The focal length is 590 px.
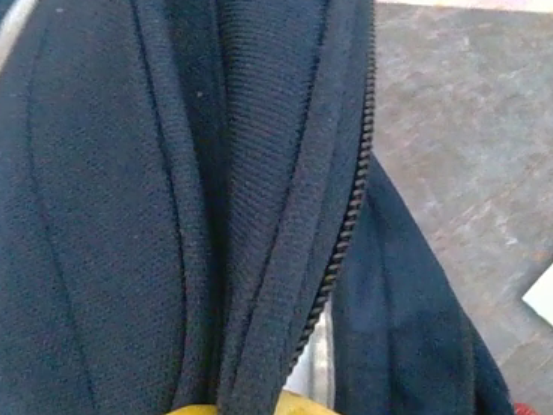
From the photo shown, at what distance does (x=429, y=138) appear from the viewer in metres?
0.456

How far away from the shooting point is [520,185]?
46.0 centimetres

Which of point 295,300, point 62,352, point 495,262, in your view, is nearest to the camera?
point 295,300

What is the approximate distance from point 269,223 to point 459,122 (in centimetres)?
42.4

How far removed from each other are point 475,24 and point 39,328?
539mm

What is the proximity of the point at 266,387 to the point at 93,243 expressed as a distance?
0.061 meters

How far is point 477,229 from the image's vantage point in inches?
16.55

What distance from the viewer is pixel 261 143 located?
93 millimetres

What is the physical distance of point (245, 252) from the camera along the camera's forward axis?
8.5 cm

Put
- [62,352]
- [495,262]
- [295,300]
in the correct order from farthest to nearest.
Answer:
[495,262]
[62,352]
[295,300]

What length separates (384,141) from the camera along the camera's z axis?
1.441 ft

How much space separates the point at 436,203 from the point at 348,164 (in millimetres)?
349

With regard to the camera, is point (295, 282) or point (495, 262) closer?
point (295, 282)

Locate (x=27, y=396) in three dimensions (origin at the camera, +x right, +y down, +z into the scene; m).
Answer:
(-0.049, 0.038, 0.113)

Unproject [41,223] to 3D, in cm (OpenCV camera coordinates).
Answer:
(-5.1, 0.4, 12.5)

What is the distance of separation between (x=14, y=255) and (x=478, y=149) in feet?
1.341

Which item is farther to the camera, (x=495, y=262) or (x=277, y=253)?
(x=495, y=262)

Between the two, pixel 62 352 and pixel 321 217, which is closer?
pixel 321 217

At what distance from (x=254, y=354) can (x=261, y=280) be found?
0.036 ft

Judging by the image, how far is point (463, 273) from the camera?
395 mm

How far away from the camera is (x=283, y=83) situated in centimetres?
9.6

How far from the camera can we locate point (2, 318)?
119 millimetres

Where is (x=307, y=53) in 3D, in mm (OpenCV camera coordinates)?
(5, -25, 97)
